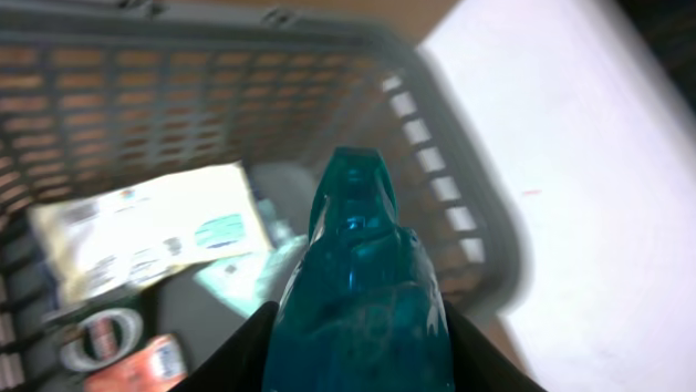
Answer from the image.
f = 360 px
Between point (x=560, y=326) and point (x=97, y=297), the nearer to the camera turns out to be point (x=97, y=297).
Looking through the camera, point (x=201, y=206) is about 402 millimeters away.
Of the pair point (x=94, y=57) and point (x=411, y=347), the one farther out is point (x=94, y=57).
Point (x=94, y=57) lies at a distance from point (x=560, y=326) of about 714 millimeters.
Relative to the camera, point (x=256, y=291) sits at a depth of 423 millimeters.
